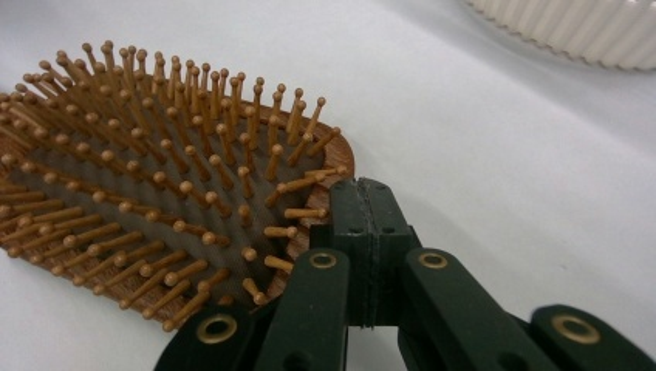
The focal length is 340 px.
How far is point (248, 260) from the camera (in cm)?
9.0
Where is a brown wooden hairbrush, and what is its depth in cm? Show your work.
Pixel: (167, 176)
Opposite edges: (132, 306), (194, 64)
Size in the image = √((194 − 132)² + (306 − 64)²) = 250 px
Real size ≈ 7.0 cm
Distance from the camera = focal length × real size ÷ size in the image = 340 × 7.0 ÷ 250 = 9.5 cm
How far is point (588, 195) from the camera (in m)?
0.123
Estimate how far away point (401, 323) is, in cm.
7.5
